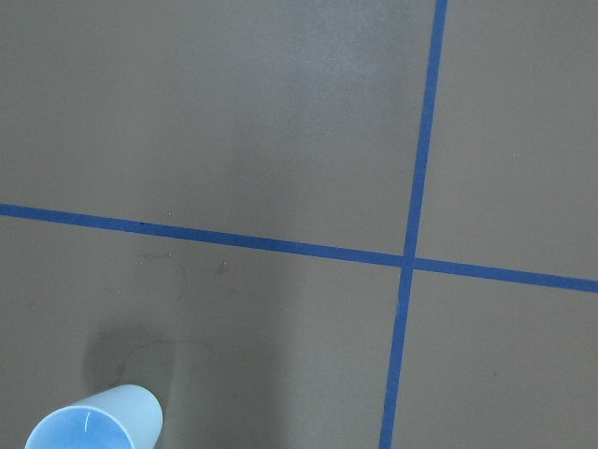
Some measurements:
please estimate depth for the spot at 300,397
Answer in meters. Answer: Somewhere near 0.358 m.
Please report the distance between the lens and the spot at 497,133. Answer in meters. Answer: About 0.367 m from the camera.
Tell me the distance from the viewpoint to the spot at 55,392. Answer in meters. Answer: I'd estimate 0.362 m.
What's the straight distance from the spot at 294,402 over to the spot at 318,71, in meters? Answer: Somewhere around 0.281 m.
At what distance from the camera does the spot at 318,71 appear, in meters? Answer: Roughly 0.373 m.
